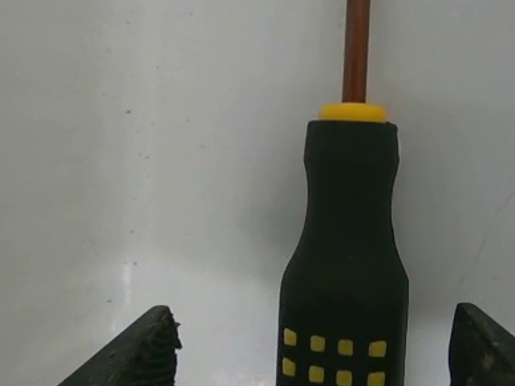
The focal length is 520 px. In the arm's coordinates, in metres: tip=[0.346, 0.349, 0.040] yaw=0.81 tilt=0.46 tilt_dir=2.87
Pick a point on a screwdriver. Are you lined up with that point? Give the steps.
Screwdriver: pixel (344, 250)
Spot straight below the gripper: (313, 333)
Error right in the image ≈ 0.005 m
Error up in the image ≈ 0.015 m
Image right, in the arm's axes = (cos(yaw), sin(yaw)) = (cos(0.81), sin(0.81)) = (0.689, 0.724)
Image up, in the arm's axes = (-sin(yaw), cos(yaw)) = (-0.724, 0.689)
Move = error right × image right + error up × image up = 0.005 × (0.689, 0.724) + 0.015 × (-0.724, 0.689) = (-0.007, 0.014) m
Goal = tip + move = (0.346, 0.349) + (-0.007, 0.014) = (0.339, 0.363) m
Distance to move = √((-0.007)² + 0.014²) = 0.016 m
Lined up (within 0.02 m)? 0.016 < 0.02, so yes
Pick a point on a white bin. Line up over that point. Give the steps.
White bin: pixel (59, 25)
Spot straight below the gripper: (313, 333)
Error right in the image ≈ -0.074 m
Error up in the image ≈ 0.063 m
Image right, in the arm's axes = (cos(yaw), sin(yaw)) = (cos(0.81), sin(0.81)) = (0.689, 0.724)
Image up, in the arm's axes = (-sin(yaw), cos(yaw)) = (-0.724, 0.689)
Move = error right × image right + error up × image up = -0.074 × (0.689, 0.724) + 0.063 × (-0.724, 0.689) = (-0.097, -0.010) m
Goal = tip + move = (0.346, 0.349) + (-0.097, -0.010) = (0.249, 0.339) m
Distance to move = √((-0.097)² + (-0.010)²) = 0.098 m
Lined up before the move (within 0.02 m)? 0.098 ≥ 0.02, so no
